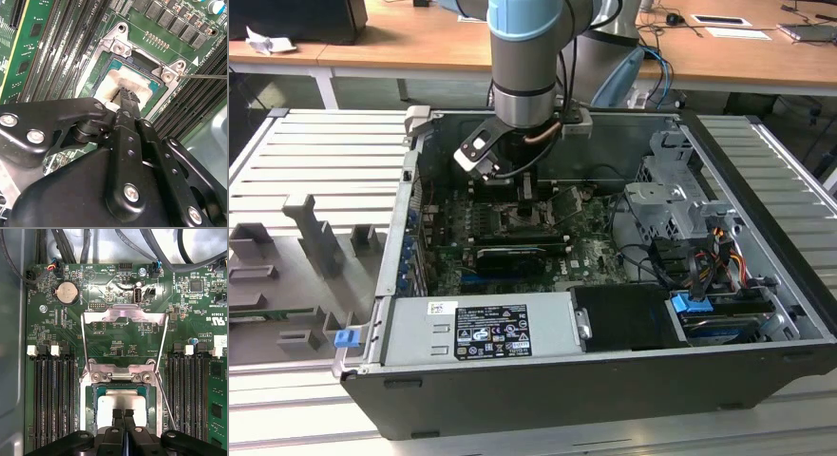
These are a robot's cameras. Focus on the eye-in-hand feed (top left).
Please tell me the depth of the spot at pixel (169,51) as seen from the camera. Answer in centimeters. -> 14.7 cm.
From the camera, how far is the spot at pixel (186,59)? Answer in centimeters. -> 15.1 cm.
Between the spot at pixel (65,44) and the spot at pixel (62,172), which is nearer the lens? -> The spot at pixel (62,172).
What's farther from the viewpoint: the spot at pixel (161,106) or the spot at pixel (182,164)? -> The spot at pixel (161,106).
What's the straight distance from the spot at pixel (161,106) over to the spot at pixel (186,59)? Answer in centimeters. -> 4.6 cm.
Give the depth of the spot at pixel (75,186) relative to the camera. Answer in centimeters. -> 6.1 cm.
